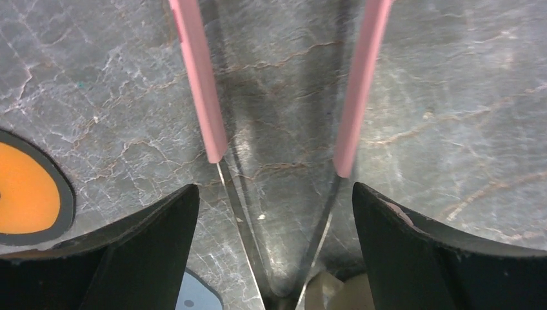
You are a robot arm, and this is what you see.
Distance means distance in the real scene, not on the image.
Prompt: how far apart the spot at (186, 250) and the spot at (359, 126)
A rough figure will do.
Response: It comes to 11 centimeters.

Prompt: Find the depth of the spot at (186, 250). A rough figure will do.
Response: Approximately 13 centimeters.

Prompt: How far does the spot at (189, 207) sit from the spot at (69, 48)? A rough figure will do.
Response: The distance is about 10 centimeters.

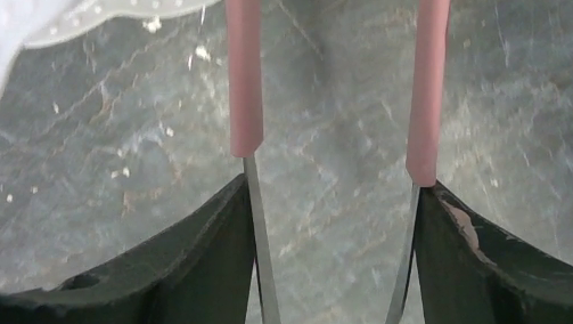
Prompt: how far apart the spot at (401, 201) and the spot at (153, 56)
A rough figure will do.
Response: It comes to 14 centimeters.

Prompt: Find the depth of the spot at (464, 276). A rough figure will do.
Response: Approximately 9 centimeters.

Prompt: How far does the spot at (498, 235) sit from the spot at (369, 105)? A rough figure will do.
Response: The distance is about 15 centimeters.

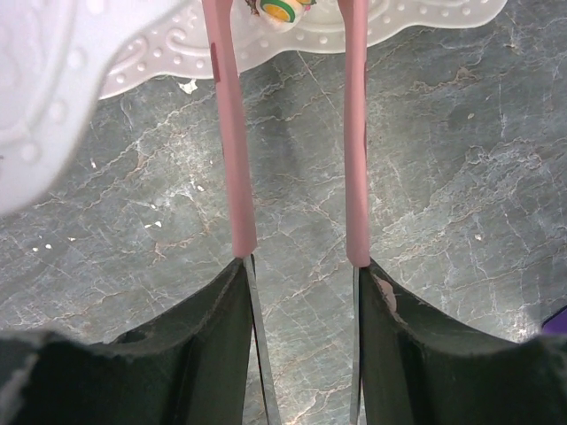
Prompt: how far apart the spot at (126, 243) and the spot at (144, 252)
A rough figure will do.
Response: It comes to 1 centimeter.

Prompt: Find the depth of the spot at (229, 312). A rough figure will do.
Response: Approximately 9 centimeters.

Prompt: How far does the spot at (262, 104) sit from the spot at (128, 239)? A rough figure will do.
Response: The distance is about 10 centimeters.

